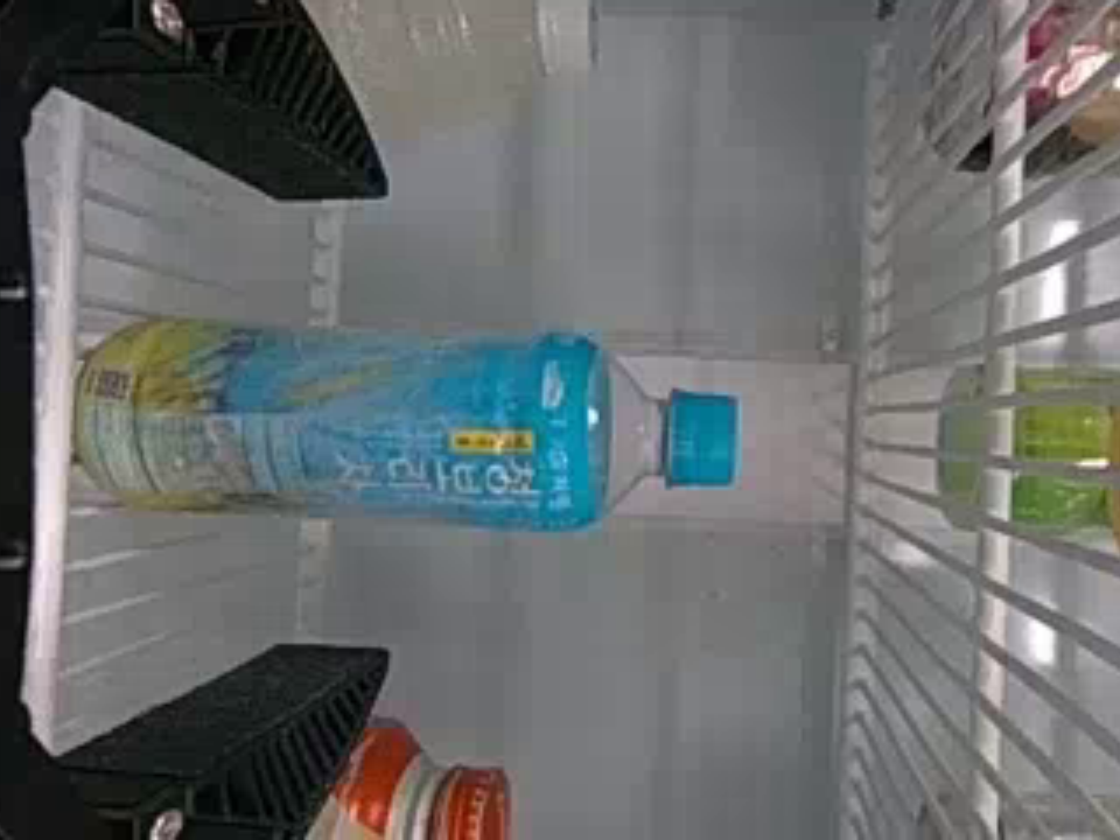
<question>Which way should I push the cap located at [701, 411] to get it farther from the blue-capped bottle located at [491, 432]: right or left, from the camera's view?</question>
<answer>Right.</answer>
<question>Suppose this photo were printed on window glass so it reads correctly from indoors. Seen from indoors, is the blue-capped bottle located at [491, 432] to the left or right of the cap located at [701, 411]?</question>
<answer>Left.</answer>
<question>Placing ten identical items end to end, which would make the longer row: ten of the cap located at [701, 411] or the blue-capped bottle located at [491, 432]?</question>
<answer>The blue-capped bottle.</answer>
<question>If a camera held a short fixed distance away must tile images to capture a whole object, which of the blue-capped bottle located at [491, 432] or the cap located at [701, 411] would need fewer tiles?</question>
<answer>The cap.</answer>
